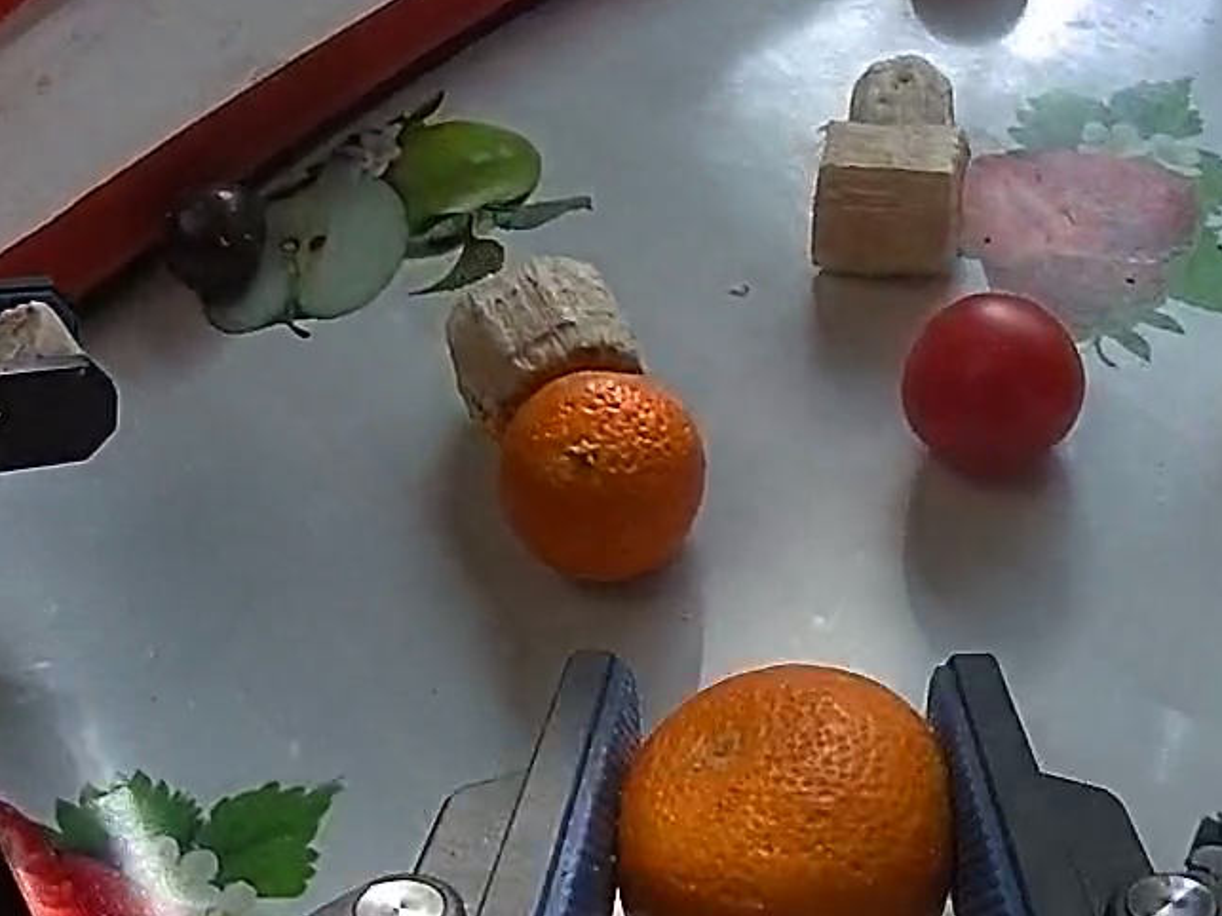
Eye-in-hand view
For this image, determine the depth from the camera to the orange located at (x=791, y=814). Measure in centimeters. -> 9.8 cm
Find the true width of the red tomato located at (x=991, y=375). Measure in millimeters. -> 32 mm
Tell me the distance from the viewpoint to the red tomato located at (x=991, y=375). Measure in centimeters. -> 20.0 cm
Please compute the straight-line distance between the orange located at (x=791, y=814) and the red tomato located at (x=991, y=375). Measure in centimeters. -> 11.5 cm
